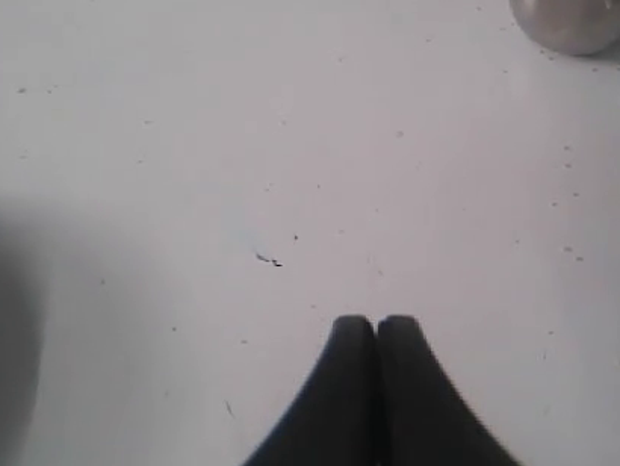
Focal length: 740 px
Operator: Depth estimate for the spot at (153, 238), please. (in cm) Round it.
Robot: 37 cm
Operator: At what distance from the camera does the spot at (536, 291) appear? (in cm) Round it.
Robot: 32 cm
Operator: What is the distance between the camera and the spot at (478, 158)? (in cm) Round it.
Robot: 36 cm
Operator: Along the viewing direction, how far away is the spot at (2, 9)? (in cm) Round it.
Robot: 48 cm
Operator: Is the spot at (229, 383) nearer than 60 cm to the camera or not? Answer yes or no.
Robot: yes
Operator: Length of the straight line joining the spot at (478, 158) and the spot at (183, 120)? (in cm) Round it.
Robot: 16 cm
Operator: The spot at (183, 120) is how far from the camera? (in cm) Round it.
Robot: 41 cm
